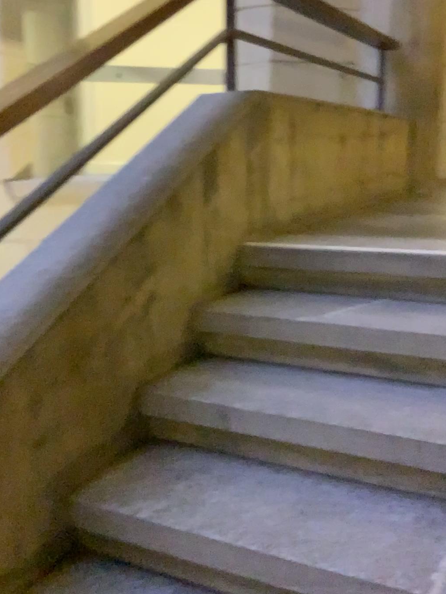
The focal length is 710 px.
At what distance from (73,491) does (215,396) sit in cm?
43

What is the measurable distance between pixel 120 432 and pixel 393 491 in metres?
0.69

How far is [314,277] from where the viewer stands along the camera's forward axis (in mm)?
2296

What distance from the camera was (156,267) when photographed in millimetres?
1937

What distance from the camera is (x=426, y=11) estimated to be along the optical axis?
4.67 m

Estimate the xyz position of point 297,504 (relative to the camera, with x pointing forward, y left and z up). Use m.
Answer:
(1.56, -0.16, -0.45)

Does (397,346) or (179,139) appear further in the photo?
(179,139)

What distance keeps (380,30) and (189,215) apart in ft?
9.35

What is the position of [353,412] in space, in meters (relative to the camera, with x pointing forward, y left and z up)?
(1.69, -0.31, -0.27)

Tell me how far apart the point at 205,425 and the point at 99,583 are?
0.47m

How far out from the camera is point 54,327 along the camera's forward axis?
1567 mm

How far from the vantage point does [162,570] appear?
1583mm

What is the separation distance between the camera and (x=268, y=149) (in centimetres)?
254

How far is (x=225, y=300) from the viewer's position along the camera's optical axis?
2.20 m

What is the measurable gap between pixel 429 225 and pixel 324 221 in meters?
0.45

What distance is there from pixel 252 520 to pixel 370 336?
642 millimetres

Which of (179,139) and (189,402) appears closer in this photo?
(189,402)

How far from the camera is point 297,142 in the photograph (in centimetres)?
281

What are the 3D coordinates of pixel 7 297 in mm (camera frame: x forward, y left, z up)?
(1665, 512, -1)

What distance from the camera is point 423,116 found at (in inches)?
184

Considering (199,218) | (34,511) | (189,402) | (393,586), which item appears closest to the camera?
(393,586)

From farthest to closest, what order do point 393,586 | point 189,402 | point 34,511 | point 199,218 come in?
point 199,218 > point 189,402 > point 34,511 > point 393,586

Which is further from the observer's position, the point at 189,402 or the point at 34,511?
the point at 189,402
